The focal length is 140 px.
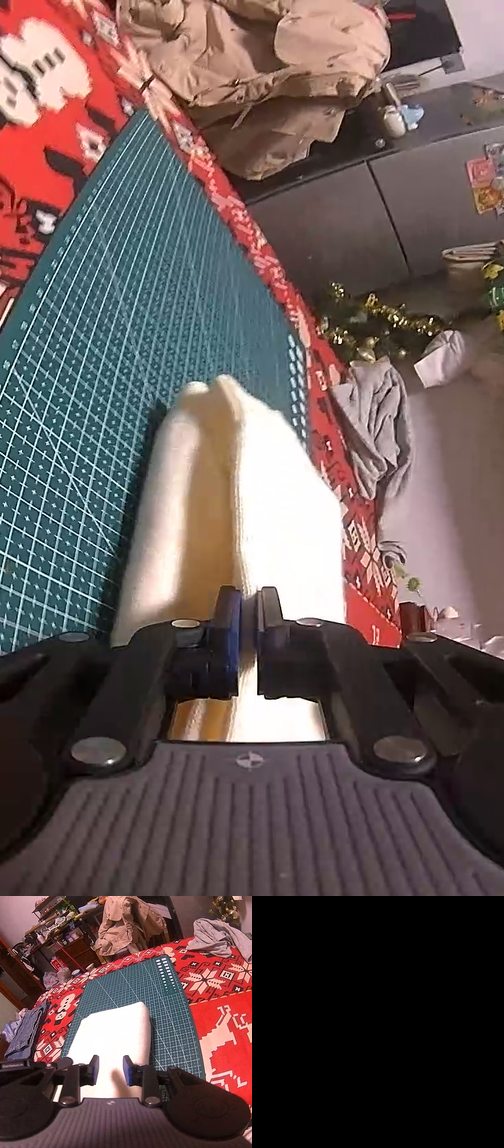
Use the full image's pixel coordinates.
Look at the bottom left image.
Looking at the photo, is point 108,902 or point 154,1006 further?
point 108,902

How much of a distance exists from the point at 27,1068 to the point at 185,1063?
0.772ft

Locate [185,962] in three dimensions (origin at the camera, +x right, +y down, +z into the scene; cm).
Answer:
(17.0, -16.5, 35.4)

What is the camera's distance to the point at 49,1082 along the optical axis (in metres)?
0.06

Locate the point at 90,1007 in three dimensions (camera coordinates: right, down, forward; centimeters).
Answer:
(-10.0, -4.0, 39.4)

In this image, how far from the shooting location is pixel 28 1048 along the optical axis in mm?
368

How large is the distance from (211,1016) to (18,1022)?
1848 mm

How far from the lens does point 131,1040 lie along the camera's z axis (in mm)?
206

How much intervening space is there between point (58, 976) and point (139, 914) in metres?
1.51

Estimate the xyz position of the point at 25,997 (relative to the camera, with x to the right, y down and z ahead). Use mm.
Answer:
(-2273, -565, 2655)

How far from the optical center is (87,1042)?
0.24 meters

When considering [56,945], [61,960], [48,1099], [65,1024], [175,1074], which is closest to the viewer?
[48,1099]

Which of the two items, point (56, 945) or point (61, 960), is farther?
point (61, 960)

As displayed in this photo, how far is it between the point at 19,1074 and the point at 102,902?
1.62 m

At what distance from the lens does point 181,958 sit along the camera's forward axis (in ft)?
1.22

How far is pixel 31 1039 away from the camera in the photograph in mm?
391

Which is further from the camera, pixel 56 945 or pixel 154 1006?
pixel 56 945

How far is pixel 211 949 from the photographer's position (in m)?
0.32

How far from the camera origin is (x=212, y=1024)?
0.22 meters

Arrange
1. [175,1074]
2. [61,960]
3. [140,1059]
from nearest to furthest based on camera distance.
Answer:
[175,1074]
[140,1059]
[61,960]

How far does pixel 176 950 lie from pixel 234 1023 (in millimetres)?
313

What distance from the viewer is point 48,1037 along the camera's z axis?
15.52 inches

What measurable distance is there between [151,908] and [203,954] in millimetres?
857
